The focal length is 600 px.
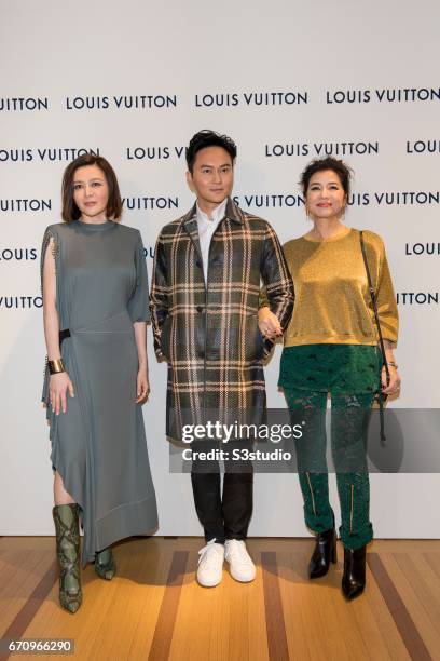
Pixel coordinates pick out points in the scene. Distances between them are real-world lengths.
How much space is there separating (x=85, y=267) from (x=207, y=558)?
4.47 feet

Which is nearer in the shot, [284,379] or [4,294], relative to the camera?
[284,379]

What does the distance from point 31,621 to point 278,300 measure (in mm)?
1580

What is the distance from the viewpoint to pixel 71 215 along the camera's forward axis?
2.54 m

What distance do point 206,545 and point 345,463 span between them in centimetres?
82

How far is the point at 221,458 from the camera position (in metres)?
2.71

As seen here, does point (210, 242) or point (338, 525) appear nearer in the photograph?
point (210, 242)

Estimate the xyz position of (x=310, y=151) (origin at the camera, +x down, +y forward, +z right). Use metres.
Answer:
(-0.88, 2.95, 0.45)

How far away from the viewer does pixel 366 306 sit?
8.14ft

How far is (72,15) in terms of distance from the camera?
2.93 metres

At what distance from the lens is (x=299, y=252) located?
2592 millimetres

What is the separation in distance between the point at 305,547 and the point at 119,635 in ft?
3.71

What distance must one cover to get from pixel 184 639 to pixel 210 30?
2.68m

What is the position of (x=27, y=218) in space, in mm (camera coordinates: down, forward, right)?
(-568, 3039, -980)

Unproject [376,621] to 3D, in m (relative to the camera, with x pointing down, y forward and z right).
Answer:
(1.10, 2.27, 0.60)

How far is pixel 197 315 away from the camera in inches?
98.8

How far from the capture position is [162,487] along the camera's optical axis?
3.14m

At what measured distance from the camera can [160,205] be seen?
9.87 ft

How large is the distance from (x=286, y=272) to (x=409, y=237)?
0.83 metres

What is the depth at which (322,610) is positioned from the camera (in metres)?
2.35
